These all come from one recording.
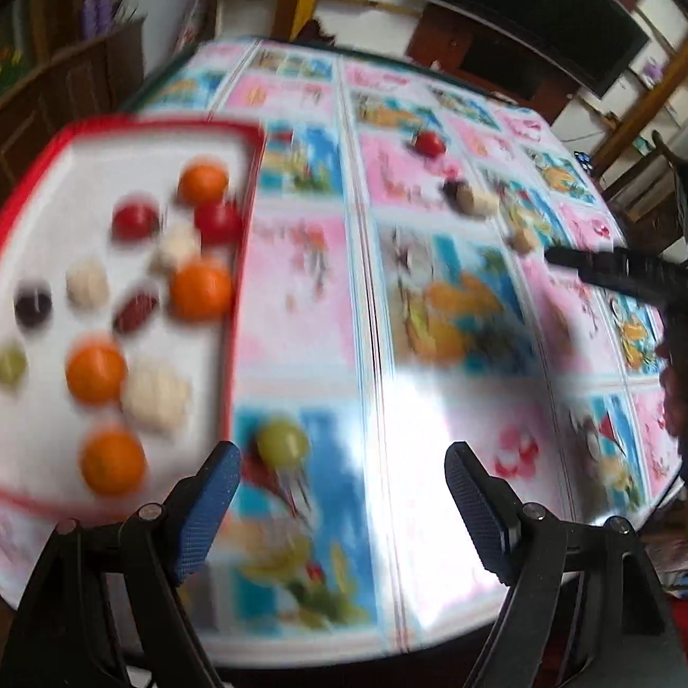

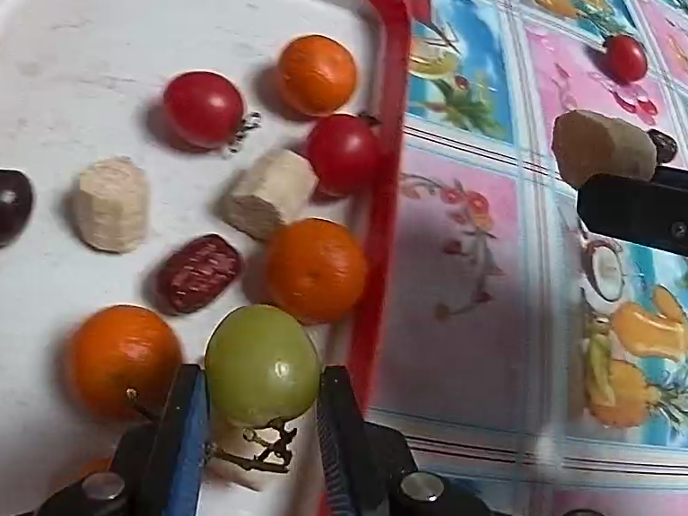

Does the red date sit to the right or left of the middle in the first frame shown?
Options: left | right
left
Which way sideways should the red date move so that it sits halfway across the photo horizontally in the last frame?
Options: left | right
right
